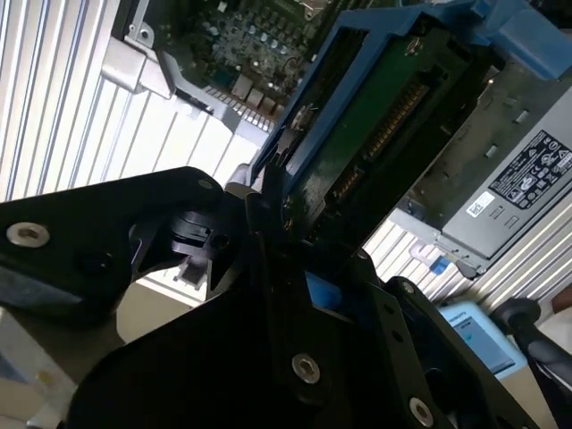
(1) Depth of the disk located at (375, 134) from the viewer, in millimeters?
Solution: 99mm.
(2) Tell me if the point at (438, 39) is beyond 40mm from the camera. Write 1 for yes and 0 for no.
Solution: 1
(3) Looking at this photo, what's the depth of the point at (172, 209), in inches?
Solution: 3.6in.
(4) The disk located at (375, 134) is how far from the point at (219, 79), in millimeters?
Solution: 368mm.
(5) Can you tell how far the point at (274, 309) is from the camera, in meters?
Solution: 0.073m.
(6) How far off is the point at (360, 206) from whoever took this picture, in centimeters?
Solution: 10.5cm.
